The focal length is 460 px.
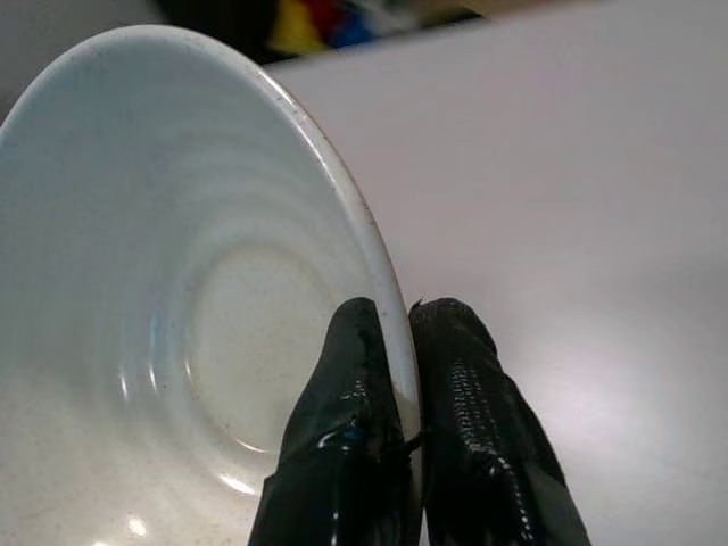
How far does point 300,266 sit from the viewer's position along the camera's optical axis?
0.400 feet

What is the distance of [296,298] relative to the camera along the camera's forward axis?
12.5 centimetres

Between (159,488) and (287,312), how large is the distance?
7.5 cm

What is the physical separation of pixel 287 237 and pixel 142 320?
2.69 inches

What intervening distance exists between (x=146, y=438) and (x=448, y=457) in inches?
5.00

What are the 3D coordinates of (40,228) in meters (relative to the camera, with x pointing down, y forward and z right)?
(-0.012, 0.140, -0.099)

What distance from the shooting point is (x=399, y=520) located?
0.064 meters

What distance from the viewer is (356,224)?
0.071 meters

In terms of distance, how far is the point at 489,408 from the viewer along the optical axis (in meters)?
0.061

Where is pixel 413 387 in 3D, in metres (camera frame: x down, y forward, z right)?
(0.017, 0.067, 0.007)

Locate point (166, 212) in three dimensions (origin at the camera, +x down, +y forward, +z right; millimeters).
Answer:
(-17, 139, -60)

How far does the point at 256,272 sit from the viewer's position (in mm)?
132

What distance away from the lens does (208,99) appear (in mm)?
98

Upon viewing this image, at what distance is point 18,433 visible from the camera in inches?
5.70

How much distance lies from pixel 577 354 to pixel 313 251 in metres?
0.169

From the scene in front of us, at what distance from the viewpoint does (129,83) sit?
0.344ft

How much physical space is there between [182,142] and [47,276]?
0.071 m
